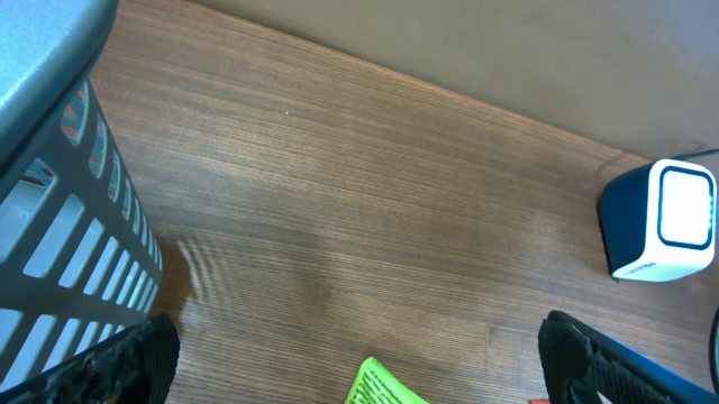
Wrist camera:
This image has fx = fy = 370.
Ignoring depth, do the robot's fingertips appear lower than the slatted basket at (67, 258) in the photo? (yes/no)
Yes.
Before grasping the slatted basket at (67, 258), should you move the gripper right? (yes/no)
No.
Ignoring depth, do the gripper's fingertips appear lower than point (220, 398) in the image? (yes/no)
No.
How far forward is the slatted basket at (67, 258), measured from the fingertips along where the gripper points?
4.5 cm.
